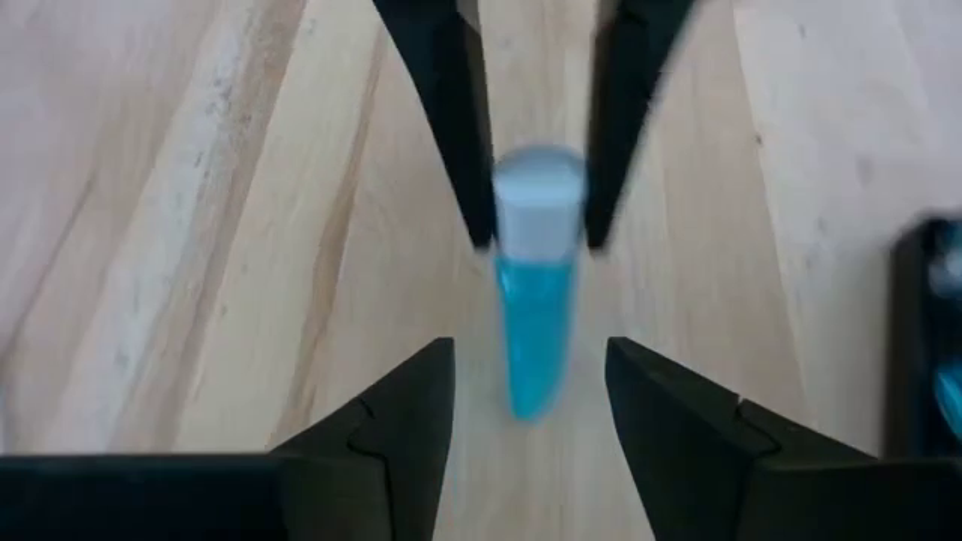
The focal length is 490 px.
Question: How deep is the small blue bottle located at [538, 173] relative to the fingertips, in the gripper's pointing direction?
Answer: Approximately 1.5cm.

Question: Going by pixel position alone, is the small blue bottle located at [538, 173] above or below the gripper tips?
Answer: Above.

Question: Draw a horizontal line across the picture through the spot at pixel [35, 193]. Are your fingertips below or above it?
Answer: Below.

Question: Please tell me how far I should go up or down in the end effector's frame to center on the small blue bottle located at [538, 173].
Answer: 3.8cm up.

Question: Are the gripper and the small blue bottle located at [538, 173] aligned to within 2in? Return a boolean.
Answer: True

